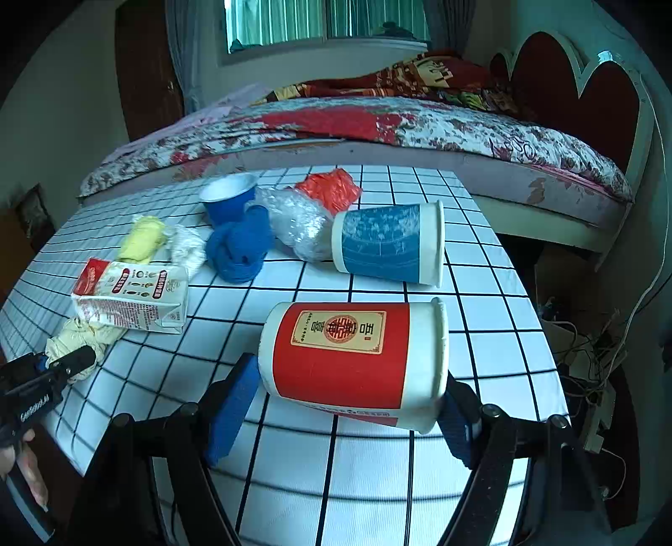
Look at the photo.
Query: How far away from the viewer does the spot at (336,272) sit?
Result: 0.231 m
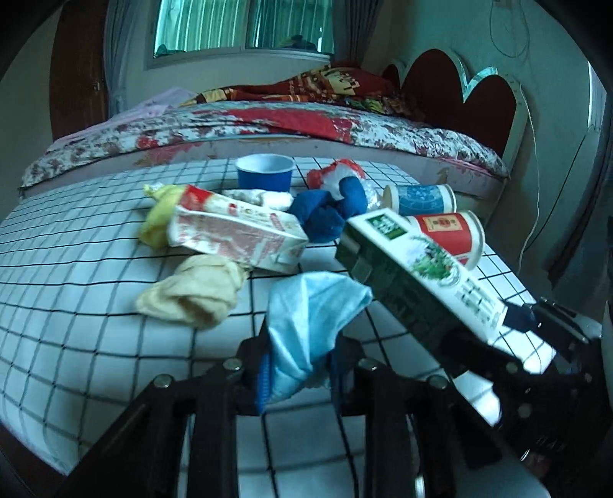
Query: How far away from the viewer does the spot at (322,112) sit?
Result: 0.592 m
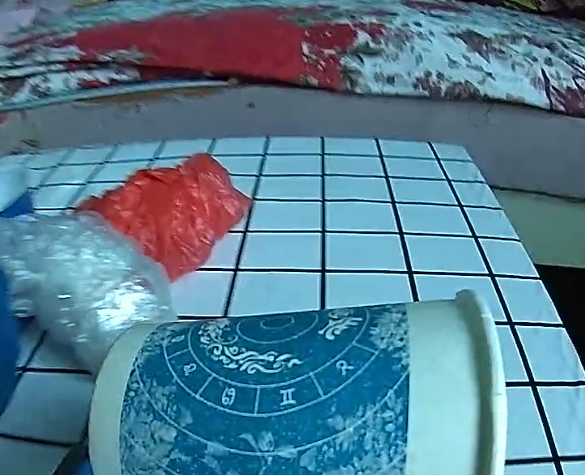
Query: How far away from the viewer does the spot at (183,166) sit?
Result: 0.271 m
